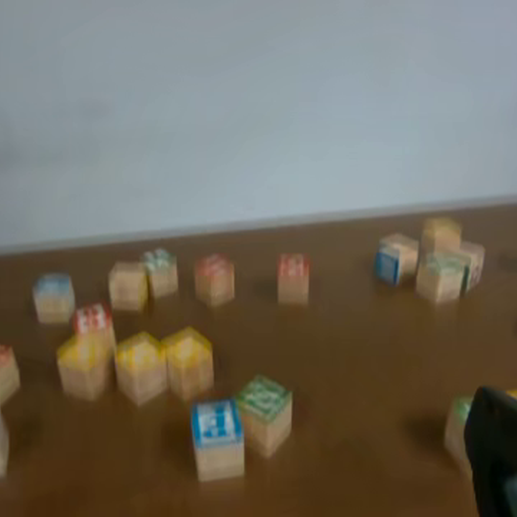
<question>Suppose you tipped the photo onto its side so its top edge faced right. Which of the blue-faced cube at (55, 299) or the stray cube at (214, 415) would sit nearer the right edge?
Options: the blue-faced cube | the stray cube</question>
<answer>the blue-faced cube</answer>
<question>If your eyes travel down the frame, which of the blue-faced cube at (55, 299) or the stray cube at (214, 415) is the final one they meet?
Options: the blue-faced cube | the stray cube</question>
<answer>the stray cube</answer>
<question>From the camera's view, the blue-faced cube at (55, 299) is on which side of the stray cube at (214, 415): right or left?
Options: right | left</question>
<answer>left</answer>
<question>Is it false that the blue-faced cube at (55, 299) is closer to the camera than the stray cube at (214, 415)?
Options: yes | no</question>
<answer>yes</answer>
<question>Scanning the picture right to left like Arabic text, which would you reach first, the blue-faced cube at (55, 299) or the stray cube at (214, 415)?
Options: the blue-faced cube | the stray cube</question>
<answer>the stray cube</answer>
